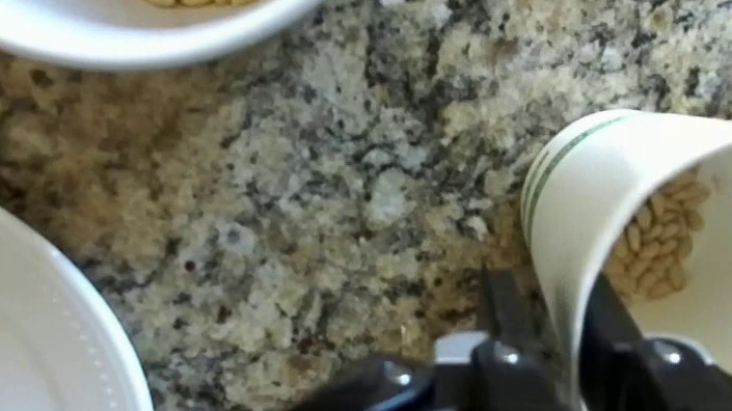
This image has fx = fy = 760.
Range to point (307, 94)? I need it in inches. 9.3
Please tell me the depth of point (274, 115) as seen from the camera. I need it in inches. 9.3
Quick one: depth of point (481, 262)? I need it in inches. 9.9
